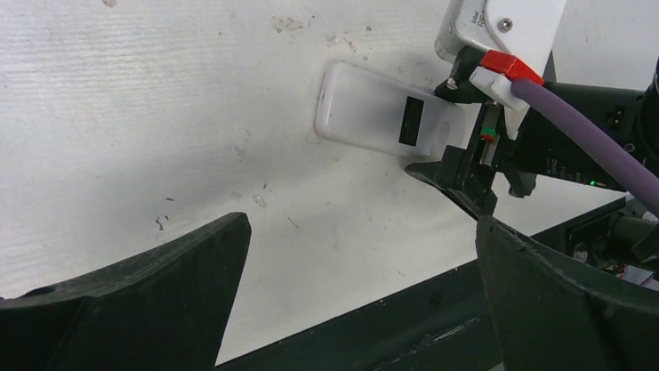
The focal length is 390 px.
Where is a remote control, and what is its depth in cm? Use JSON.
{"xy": [377, 118], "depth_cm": 29.1}
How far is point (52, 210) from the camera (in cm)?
21.0
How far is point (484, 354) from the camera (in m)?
0.41
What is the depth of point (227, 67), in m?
0.25
